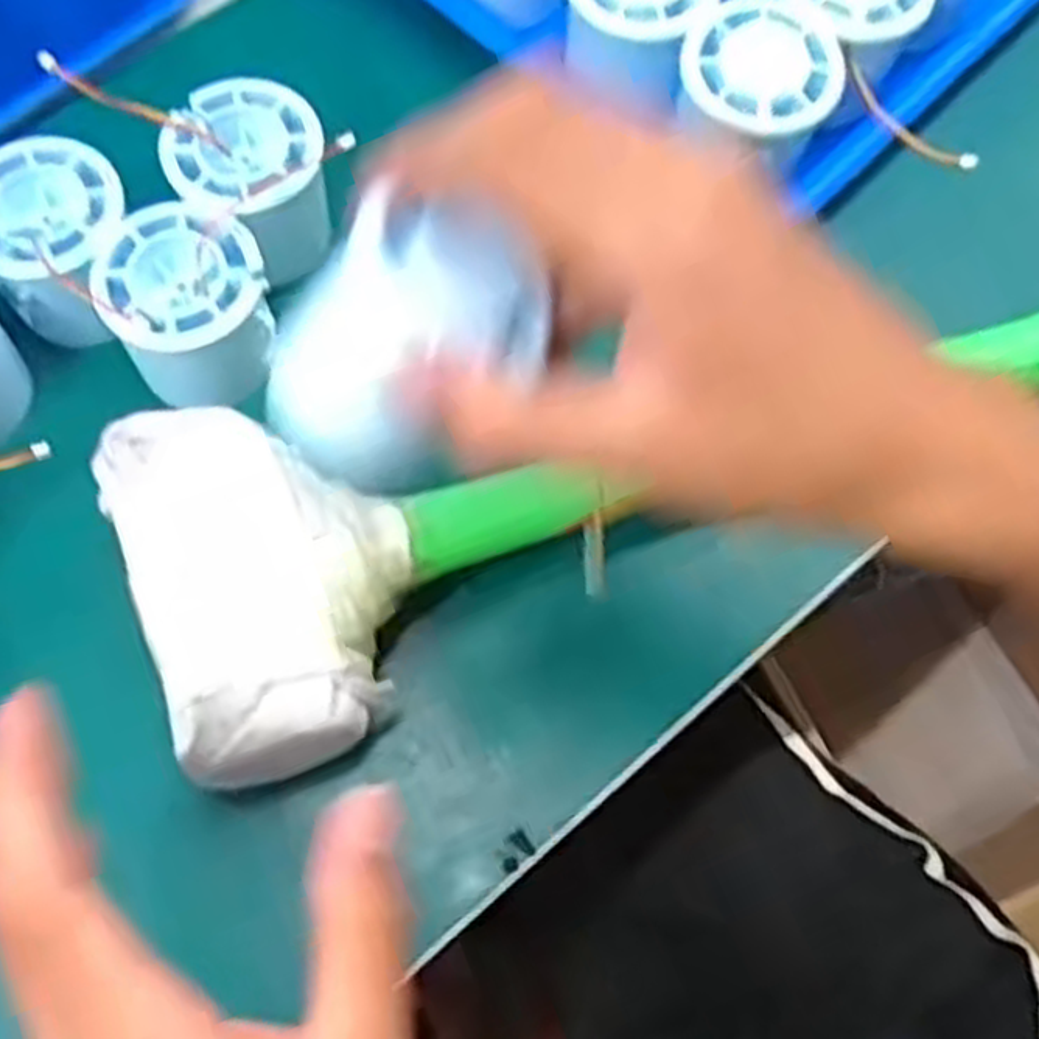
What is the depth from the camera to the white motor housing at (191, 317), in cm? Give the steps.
Edge pixels: (178, 200), (178, 408)
Actual span across the line of sight ≈ 7.3 cm
Apparent span = 408 - 200 = 208 px
Focal length ≈ 1130 px
Distance from the camera = focal length * actual span / apparent span = 1130 * 7.3 / 208 = 39.7 cm
